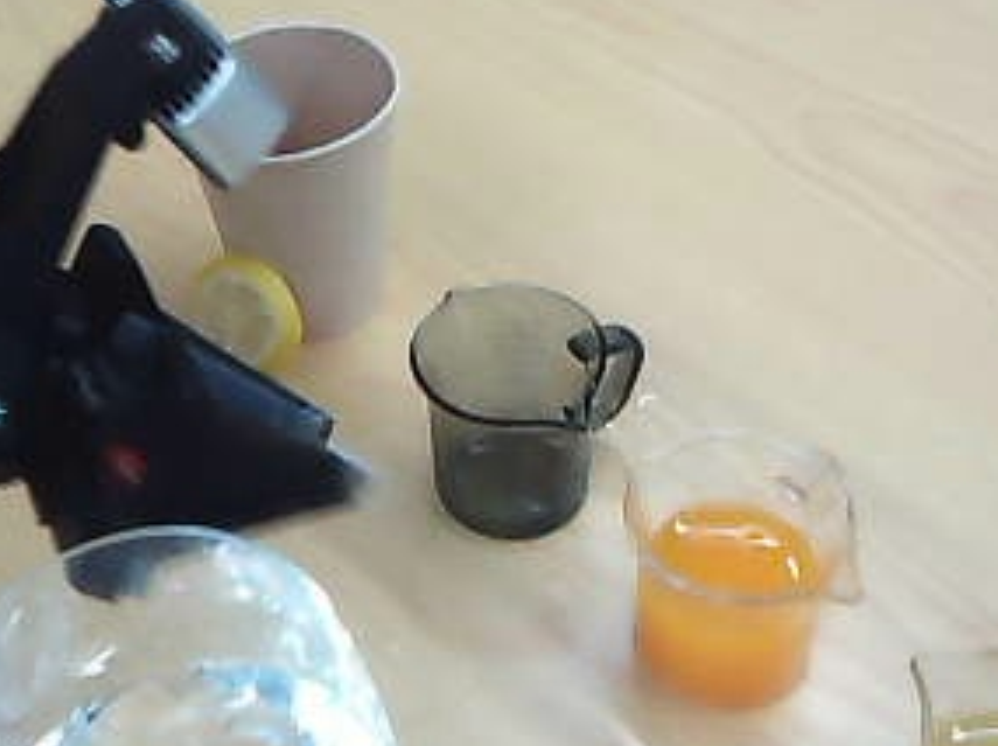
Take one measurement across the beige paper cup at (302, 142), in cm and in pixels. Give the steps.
True size ≈ 9.0 cm
Endpoints: (292, 287), (312, 22)
Size in pixels = sqrt((312 - 292)^2 + (287 - 22)^2) = 266 px
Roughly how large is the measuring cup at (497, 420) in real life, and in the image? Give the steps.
True size ≈ 7.6 cm
Endpoints: (457, 515), (552, 293)
Size in pixels = sqrt((552 - 457)^2 + (515 - 293)^2) = 241 px
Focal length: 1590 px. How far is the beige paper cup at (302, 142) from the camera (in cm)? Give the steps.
Distance from the camera = focal length * true size / size in pixels = 1590 * 9.0 / 266 = 53.8 cm
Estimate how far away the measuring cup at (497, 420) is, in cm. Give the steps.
Distance from the camera = focal length * true size / size in pixels = 1590 * 7.6 / 241 = 50.1 cm
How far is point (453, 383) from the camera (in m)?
0.47
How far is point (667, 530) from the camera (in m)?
0.45
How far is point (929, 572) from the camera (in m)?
0.48
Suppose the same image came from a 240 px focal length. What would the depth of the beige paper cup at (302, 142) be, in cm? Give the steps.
Distance from the camera = focal length * true size / size in pixels = 240 * 9.0 / 266 = 8.1 cm
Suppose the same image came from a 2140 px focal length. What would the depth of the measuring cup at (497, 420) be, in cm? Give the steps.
Distance from the camera = focal length * true size / size in pixels = 2140 * 7.6 / 241 = 67.5 cm
